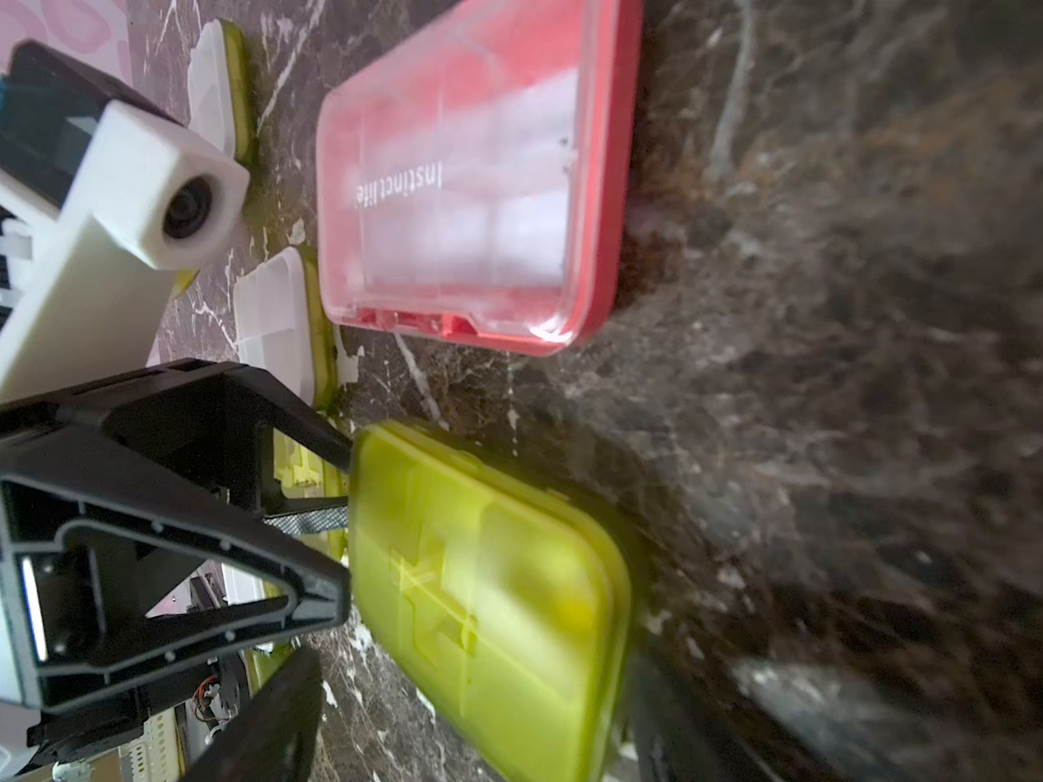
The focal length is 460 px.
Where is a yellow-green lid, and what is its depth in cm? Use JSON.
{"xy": [490, 574], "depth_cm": 10.7}
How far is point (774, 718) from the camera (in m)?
0.084
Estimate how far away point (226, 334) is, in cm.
34.3
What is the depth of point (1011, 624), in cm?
6.1
